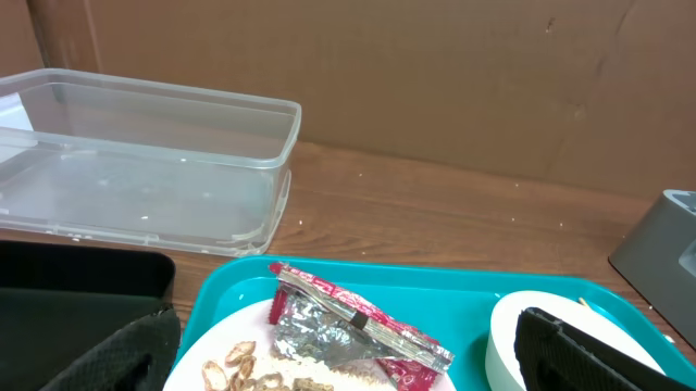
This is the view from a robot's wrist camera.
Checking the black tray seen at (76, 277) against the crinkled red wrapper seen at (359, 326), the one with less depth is the crinkled red wrapper.
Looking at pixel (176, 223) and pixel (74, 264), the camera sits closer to pixel (74, 264).
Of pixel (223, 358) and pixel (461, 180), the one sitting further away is pixel (461, 180).
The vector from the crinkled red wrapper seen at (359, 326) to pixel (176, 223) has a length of 20.3 centimeters.
